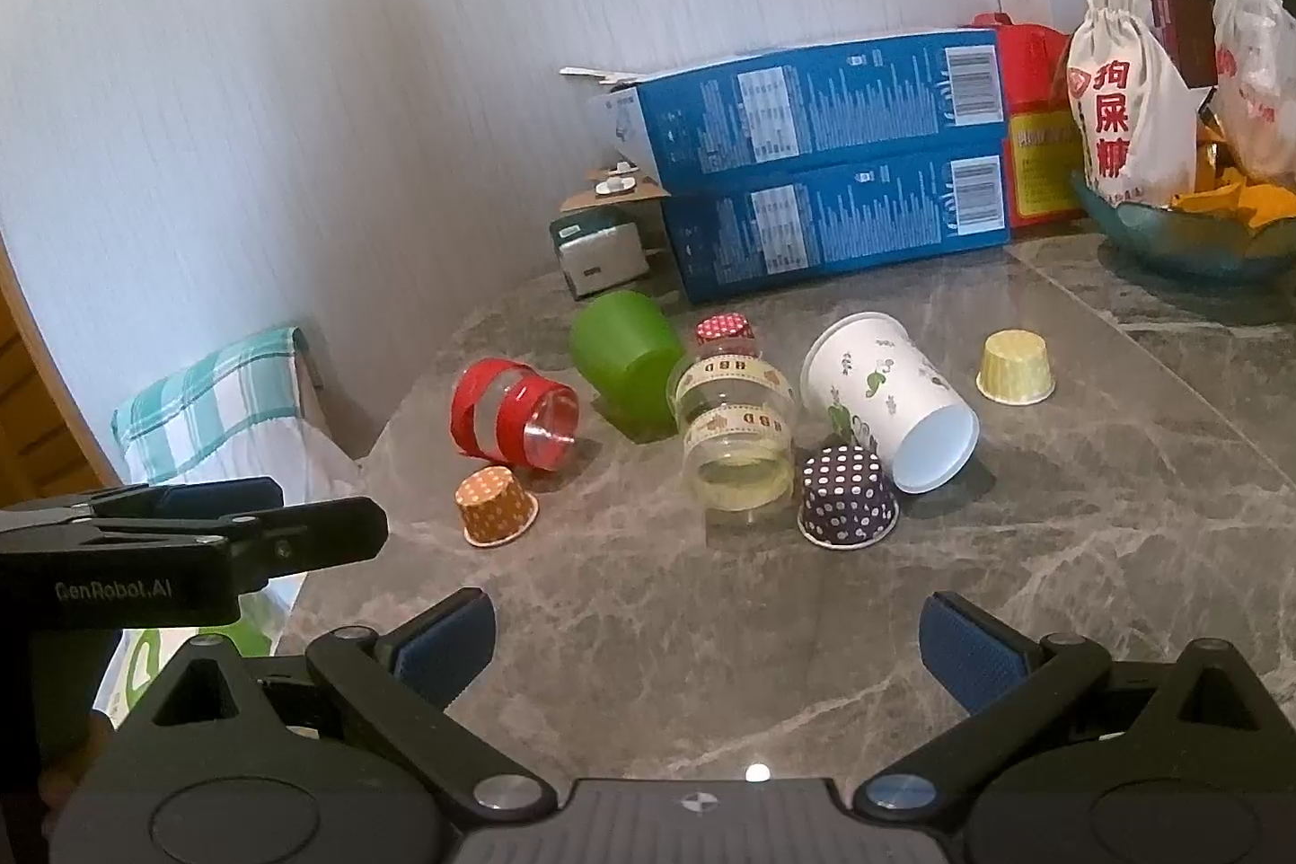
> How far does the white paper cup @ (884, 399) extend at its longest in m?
0.097
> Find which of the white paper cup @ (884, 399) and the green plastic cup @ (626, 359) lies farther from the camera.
green plastic cup
